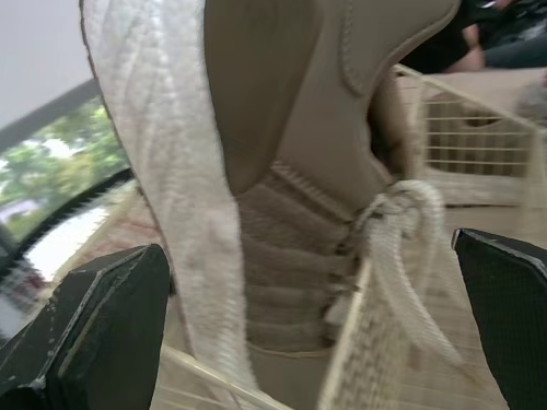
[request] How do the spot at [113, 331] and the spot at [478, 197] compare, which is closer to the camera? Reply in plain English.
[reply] Between the spot at [113, 331] and the spot at [478, 197], the one that comes first in depth is the spot at [113, 331].
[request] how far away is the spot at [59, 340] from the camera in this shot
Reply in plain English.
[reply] Measured from the camera, the spot at [59, 340] is 6.0 cm away.
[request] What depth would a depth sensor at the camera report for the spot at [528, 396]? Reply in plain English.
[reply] The z-distance from the camera to the spot at [528, 396] is 7.3 cm.
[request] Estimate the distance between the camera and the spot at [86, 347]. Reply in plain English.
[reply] The spot at [86, 347] has a depth from the camera of 6.1 cm.
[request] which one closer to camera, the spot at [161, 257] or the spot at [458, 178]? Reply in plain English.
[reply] Measured from the camera, the closer of the spot at [161, 257] and the spot at [458, 178] is the spot at [161, 257].
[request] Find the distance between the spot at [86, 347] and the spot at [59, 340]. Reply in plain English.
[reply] The spot at [86, 347] and the spot at [59, 340] sit about 0.4 cm from each other.
